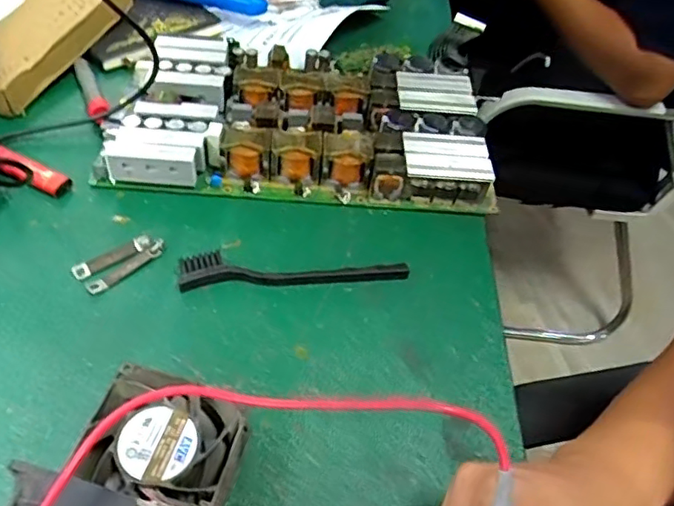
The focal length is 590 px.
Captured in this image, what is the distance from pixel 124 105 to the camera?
52.2 centimetres

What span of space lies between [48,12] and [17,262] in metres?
0.296

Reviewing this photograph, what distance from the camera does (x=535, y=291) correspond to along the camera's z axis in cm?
145.9

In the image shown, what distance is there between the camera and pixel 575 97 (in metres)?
0.929

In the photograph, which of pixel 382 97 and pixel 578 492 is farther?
pixel 382 97

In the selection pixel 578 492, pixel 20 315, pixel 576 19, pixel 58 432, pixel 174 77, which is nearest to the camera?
pixel 578 492

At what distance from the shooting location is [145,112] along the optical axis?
1.630 ft

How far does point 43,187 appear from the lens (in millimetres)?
468

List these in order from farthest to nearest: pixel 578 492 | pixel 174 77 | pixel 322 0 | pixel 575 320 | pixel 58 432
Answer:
pixel 575 320 > pixel 322 0 > pixel 174 77 > pixel 58 432 > pixel 578 492

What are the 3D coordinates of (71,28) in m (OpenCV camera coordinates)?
(-0.255, -0.215, 0.556)

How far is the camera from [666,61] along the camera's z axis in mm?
861

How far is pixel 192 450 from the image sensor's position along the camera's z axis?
30.9cm

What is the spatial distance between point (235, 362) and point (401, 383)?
11.0 cm

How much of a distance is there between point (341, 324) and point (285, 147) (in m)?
0.158

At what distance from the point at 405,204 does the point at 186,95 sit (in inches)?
8.94

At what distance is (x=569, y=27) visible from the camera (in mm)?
911

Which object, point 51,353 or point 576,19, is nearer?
point 51,353

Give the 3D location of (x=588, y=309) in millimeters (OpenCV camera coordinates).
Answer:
(591, 134, 1444)

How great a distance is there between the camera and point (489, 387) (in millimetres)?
399

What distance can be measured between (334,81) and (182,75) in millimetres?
142

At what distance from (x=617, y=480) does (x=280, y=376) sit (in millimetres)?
199

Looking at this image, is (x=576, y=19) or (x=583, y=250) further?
(x=583, y=250)

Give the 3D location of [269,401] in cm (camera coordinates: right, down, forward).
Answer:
(-3.0, 6.5, 26.0)
